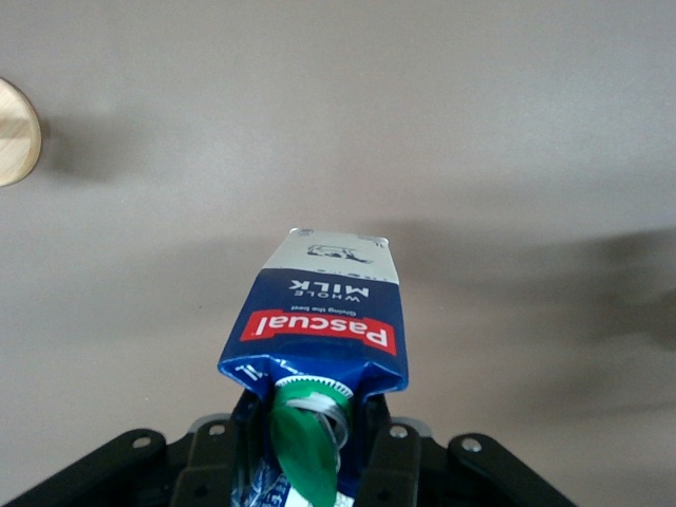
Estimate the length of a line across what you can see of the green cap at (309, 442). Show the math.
True size ≈ 2.2 cm
Opposite edges: (271, 436), (337, 447)
Size in the image = √((337 − 271)² + (447 − 436)²) = 67 px
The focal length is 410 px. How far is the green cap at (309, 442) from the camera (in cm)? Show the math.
Distance from the camera = focal length × true size ÷ size in the image = 410 × 2.2 ÷ 67 = 13.5 cm
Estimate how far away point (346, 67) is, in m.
0.465
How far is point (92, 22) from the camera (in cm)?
46.2
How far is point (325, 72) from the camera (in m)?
0.467
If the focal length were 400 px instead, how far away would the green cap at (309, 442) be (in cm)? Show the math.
Distance from the camera = focal length × true size ÷ size in the image = 400 × 2.2 ÷ 67 = 13.1 cm
